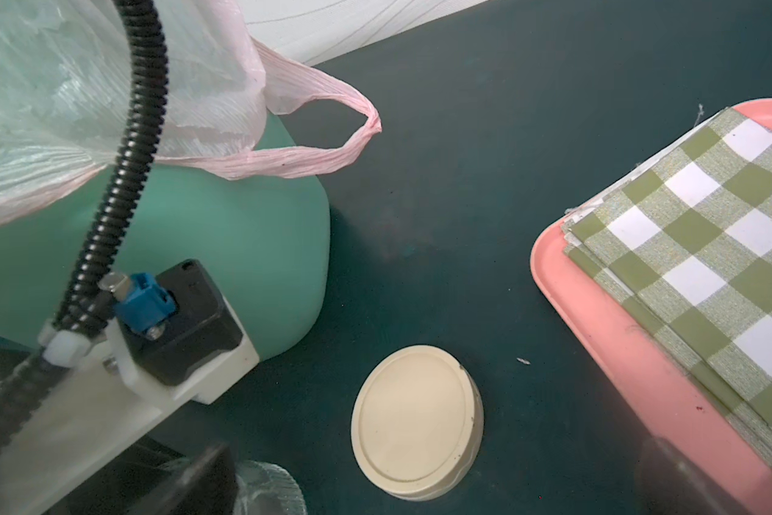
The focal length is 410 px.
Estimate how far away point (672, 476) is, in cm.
8.1
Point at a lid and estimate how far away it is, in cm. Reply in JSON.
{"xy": [416, 428], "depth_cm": 24.4}
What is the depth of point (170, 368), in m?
0.146
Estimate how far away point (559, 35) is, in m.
0.456
